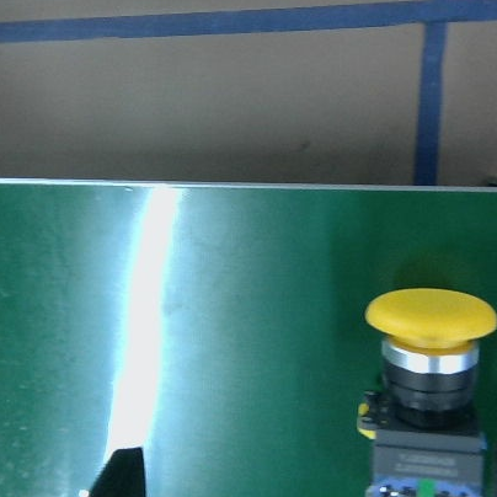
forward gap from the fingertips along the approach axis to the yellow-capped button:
21 mm
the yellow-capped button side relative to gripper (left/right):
right
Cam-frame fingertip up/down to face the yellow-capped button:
up
